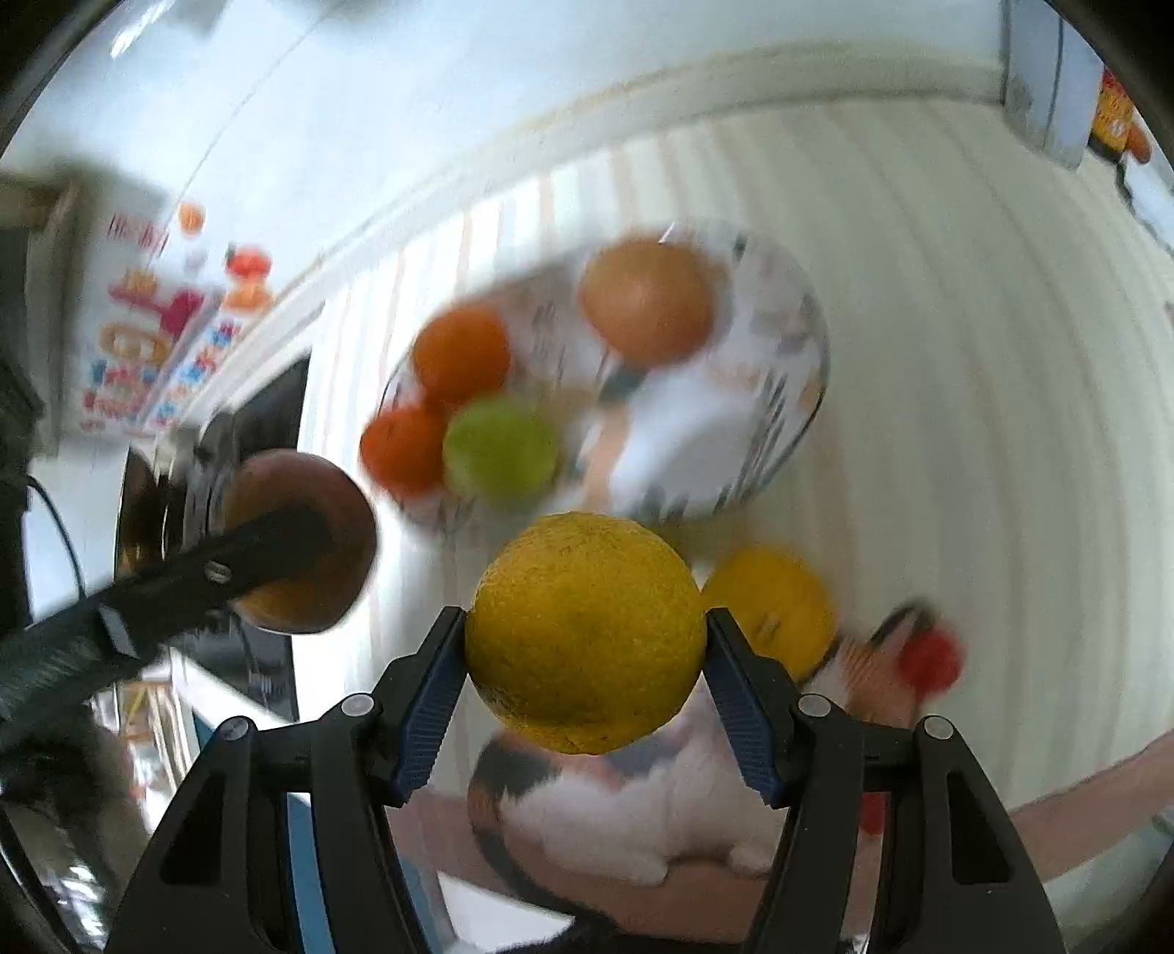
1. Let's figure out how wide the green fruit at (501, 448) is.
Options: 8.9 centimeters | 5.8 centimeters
5.8 centimeters
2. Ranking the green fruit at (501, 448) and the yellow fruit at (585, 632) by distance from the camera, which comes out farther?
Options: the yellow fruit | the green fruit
the green fruit
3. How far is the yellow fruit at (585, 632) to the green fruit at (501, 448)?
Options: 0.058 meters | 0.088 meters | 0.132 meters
0.132 meters
